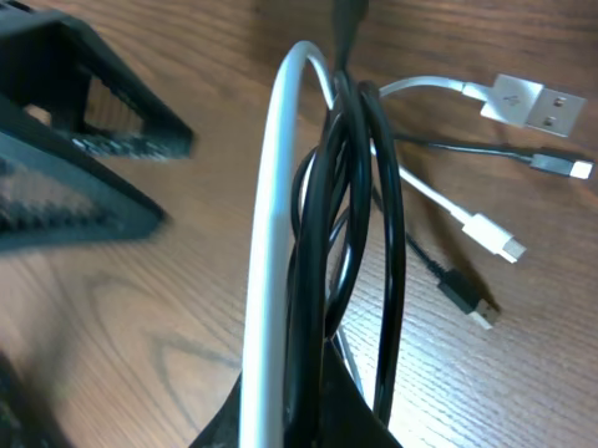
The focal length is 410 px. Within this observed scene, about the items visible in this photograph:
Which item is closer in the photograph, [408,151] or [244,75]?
[408,151]

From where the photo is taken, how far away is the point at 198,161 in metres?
0.334

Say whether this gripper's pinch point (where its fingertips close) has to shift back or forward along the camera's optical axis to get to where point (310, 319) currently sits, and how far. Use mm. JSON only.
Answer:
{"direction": "back", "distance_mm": 22}

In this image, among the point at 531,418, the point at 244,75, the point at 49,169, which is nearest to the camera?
the point at 49,169

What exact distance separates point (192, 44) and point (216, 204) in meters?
0.148

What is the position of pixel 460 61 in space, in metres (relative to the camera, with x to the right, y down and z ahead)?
(0.093, -0.094, 0.234)

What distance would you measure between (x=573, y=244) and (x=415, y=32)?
15.0 cm

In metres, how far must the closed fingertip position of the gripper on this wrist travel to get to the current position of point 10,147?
0.103

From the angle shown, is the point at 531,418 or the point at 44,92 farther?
the point at 531,418

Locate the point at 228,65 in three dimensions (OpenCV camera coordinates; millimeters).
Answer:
(-58, -129, 326)

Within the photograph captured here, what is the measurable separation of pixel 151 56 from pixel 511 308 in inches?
14.22

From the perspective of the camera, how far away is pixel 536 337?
206 millimetres

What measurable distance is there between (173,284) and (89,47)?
0.677ft

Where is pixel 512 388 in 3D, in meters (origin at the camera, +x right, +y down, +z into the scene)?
(0.109, 0.084, 0.209)

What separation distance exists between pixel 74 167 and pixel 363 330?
188 mm

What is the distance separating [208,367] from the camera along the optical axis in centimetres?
31.3

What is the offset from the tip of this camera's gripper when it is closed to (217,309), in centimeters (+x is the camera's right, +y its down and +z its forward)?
(-6.0, 3.2, 21.7)

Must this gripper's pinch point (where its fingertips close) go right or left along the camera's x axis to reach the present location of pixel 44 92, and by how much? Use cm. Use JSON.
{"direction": "left", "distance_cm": 11.4}

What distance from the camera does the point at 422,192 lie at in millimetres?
239

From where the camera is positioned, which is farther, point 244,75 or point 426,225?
point 244,75

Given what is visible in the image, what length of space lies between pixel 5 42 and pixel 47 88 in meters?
0.034

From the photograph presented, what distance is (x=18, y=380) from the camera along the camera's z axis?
458 millimetres

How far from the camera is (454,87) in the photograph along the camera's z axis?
23.4 centimetres

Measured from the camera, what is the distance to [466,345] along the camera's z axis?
222mm

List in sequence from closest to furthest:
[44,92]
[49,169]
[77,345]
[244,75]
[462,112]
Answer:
1. [49,169]
2. [44,92]
3. [462,112]
4. [244,75]
5. [77,345]

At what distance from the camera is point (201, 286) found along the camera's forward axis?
323 millimetres

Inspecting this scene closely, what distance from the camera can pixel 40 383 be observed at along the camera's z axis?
433 mm
